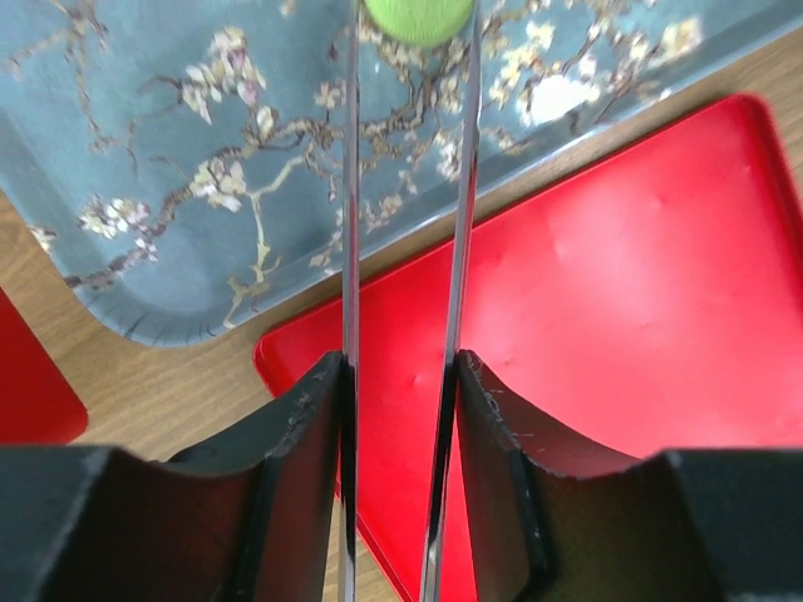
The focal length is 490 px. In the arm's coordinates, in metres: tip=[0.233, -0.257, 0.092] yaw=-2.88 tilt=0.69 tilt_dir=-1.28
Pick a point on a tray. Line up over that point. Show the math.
Tray: at (171, 132)
Where the gripper would land: (406, 308)
Error right in the picture ≈ -0.102 m
Error up in the picture ≈ 0.079 m
Picture right, in the arm's axes = (cos(yaw), sin(yaw)) = (cos(-2.88), sin(-2.88)) = (-0.966, -0.259)
Picture up, in the arm's axes = (-sin(yaw), cos(yaw)) = (0.259, -0.966)
Move = error right × picture right + error up × picture up = -0.102 × (-0.966, -0.259) + 0.079 × (0.259, -0.966) = (0.119, -0.050) m
New position = tip + move = (0.233, -0.257) + (0.119, -0.050) = (0.352, -0.307) m
Length of the move = √(0.119² + (-0.050)²) = 0.129 m
Already lined up (within 0.02 m)? 0.129 ≥ 0.02, so no
